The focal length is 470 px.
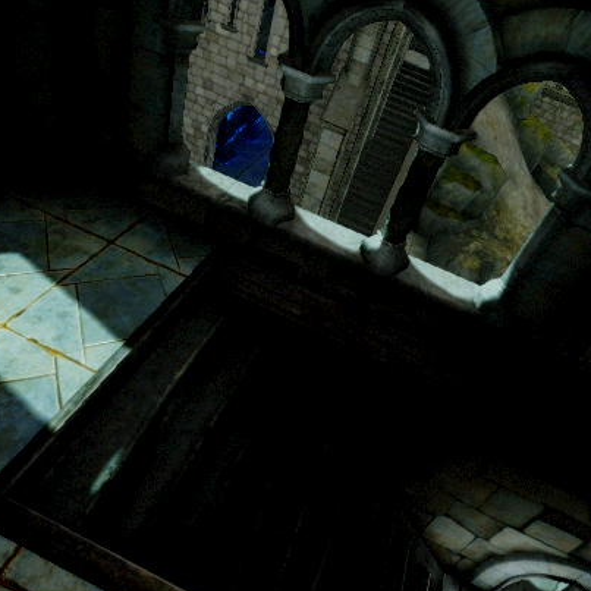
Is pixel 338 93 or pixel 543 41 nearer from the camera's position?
pixel 543 41

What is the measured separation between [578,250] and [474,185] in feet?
63.1

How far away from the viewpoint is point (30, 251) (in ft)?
11.1

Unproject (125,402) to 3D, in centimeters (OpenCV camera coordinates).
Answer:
(-103, 63, 310)

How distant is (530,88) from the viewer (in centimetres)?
2267

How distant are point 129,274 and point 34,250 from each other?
2.16 feet

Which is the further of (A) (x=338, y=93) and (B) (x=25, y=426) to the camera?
(A) (x=338, y=93)

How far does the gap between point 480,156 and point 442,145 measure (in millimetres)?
19938

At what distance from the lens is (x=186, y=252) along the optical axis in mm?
3712

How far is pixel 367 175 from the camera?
742 inches

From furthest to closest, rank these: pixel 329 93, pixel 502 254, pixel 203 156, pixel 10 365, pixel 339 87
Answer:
pixel 502 254
pixel 203 156
pixel 329 93
pixel 339 87
pixel 10 365

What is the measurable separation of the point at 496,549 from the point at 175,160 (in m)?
4.92

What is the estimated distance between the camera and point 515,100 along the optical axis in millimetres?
22759

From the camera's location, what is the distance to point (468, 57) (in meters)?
2.40

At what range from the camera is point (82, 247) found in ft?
11.5

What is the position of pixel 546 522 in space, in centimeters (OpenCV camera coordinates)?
(234, 208, 450)

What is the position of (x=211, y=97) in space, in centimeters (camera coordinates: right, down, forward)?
(-297, -715, 1634)

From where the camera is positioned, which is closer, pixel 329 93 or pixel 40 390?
pixel 40 390

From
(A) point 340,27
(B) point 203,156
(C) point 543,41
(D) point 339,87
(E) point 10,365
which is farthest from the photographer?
(B) point 203,156

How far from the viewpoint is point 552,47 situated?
2223 mm

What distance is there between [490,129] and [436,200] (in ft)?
15.4

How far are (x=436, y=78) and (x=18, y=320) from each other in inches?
114

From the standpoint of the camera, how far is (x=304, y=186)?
15952 millimetres
